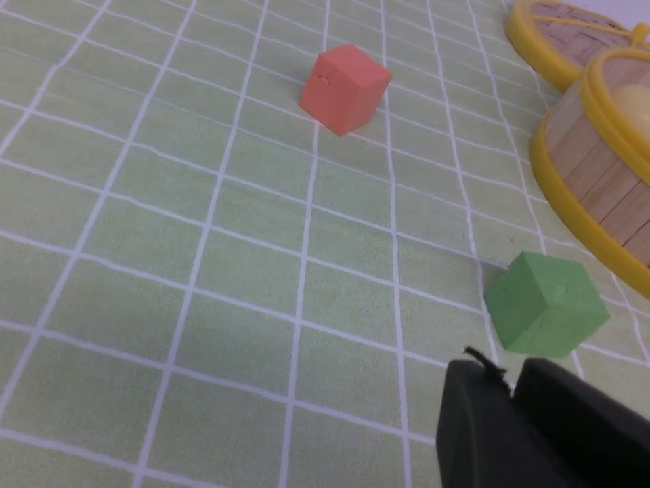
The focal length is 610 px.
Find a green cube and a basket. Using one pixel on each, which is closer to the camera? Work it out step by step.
Green cube: at (546, 306), depth ≈ 27.0 cm
Basket: at (617, 187), depth ≈ 35.5 cm
Comparison: 27.0 < 35.5
Answer: green cube
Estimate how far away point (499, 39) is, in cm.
56.2
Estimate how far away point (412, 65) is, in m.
0.467
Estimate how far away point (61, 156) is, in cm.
28.0
